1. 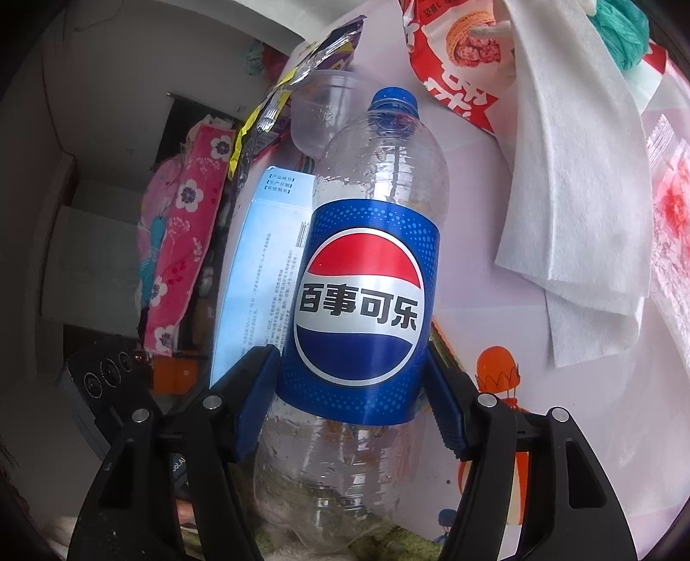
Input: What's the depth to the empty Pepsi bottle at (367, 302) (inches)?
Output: approx. 3.7 inches
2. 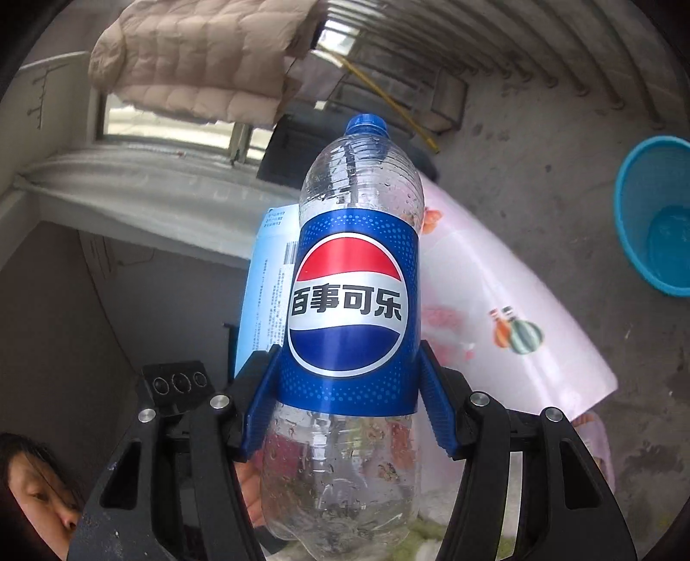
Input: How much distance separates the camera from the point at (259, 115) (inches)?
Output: approx. 29.4 inches
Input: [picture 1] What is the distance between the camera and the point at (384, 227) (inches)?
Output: approx. 4.0 inches
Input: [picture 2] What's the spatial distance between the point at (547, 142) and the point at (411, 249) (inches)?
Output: approx. 34.5 inches
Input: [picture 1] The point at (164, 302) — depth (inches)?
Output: approx. 60.4 inches
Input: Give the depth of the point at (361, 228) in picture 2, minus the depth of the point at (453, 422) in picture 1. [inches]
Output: 1.1 inches
